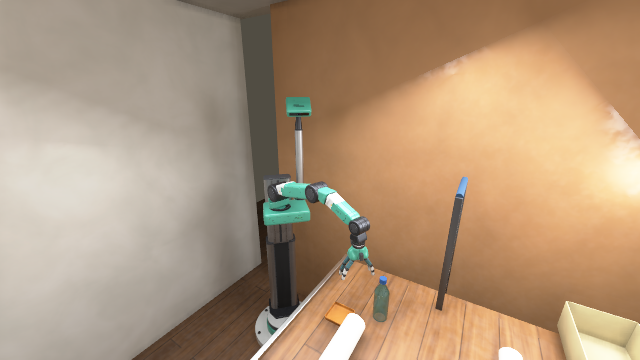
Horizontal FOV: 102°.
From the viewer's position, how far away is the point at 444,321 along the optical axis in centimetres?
120.6

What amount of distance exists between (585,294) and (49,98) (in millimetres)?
2806

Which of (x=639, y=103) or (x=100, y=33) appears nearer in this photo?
(x=639, y=103)

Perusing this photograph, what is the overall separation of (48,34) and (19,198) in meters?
0.796

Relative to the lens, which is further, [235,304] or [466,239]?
[235,304]

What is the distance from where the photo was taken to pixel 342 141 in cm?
176.7

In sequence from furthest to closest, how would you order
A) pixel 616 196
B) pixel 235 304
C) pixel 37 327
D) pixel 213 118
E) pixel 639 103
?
pixel 235 304 → pixel 213 118 → pixel 37 327 → pixel 616 196 → pixel 639 103

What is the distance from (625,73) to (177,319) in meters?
3.005

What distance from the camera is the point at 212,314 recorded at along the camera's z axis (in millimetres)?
2210

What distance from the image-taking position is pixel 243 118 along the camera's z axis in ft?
7.618

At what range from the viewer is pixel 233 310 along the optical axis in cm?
225.0

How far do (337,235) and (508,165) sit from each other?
1.185m

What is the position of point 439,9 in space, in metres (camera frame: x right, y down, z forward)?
(0.588, -0.838, 1.282)

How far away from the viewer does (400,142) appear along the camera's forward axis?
1.561m

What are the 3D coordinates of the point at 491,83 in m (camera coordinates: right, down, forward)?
(0.824, -0.464, 1.254)

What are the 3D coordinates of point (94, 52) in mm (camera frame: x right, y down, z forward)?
(-1205, -681, 1393)

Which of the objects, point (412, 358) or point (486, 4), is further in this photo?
point (486, 4)

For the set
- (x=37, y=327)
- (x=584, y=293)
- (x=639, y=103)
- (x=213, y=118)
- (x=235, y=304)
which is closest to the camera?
(x=639, y=103)

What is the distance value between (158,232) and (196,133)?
2.503 feet

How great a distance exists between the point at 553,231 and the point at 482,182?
386 millimetres

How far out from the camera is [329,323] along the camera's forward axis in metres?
1.197

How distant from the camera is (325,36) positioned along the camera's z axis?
1.628 metres

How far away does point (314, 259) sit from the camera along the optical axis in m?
2.218
